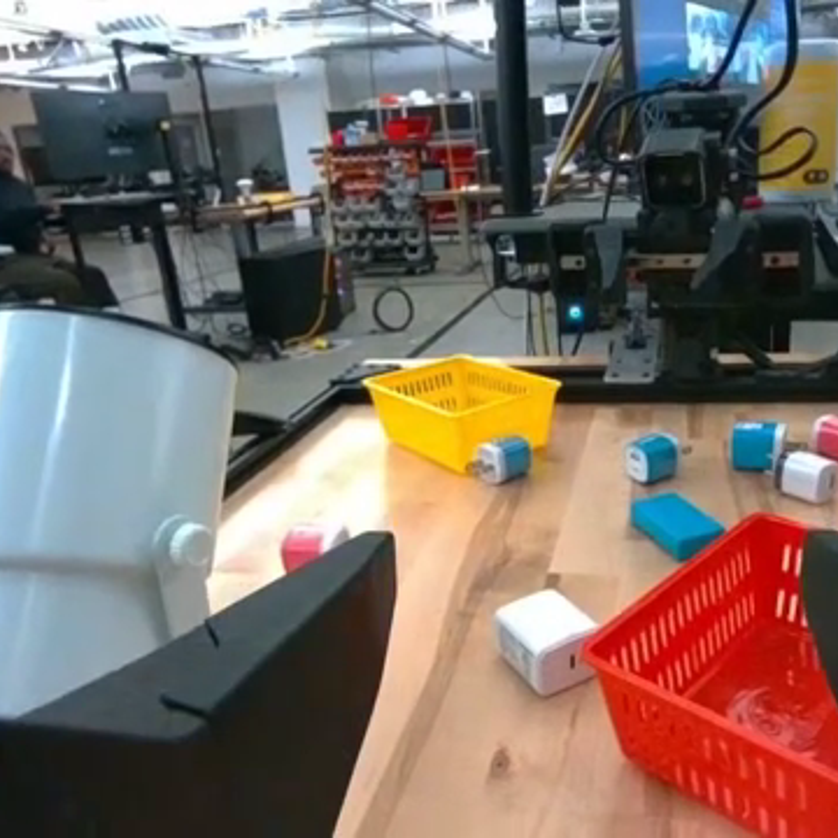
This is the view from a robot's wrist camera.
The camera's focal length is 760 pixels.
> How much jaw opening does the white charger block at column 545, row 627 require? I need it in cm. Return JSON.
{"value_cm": 4.7}
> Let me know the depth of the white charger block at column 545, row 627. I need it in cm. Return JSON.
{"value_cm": 36.4}
